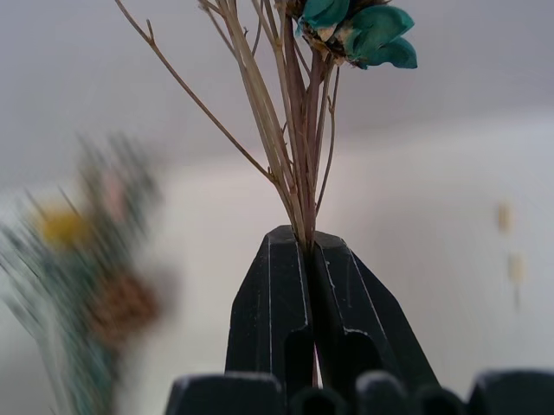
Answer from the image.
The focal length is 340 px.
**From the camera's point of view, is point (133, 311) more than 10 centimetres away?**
yep

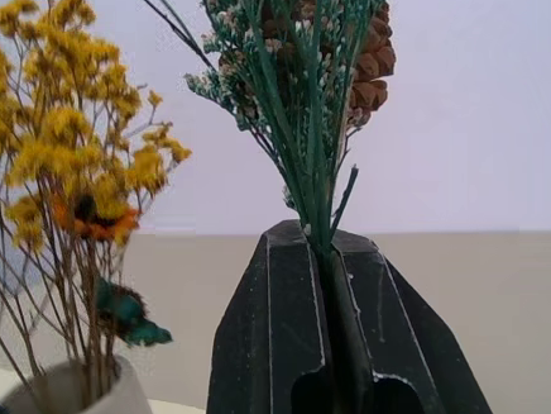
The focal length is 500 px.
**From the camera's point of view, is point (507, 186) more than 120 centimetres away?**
nope

